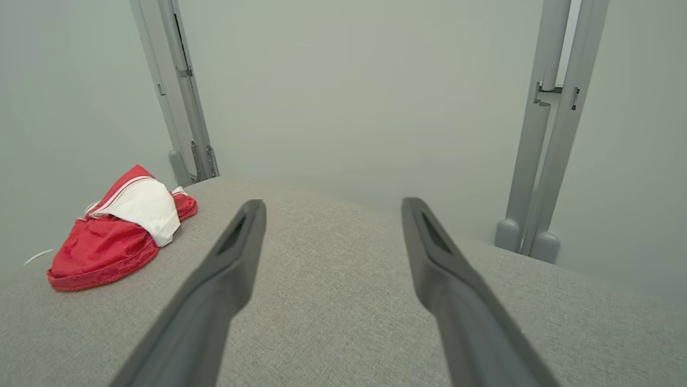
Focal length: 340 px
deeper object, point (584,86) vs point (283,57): point (283,57)
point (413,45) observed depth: 0.654 m
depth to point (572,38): 0.512 m
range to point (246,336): 0.311 m
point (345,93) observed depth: 0.792 m
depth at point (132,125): 1.006 m
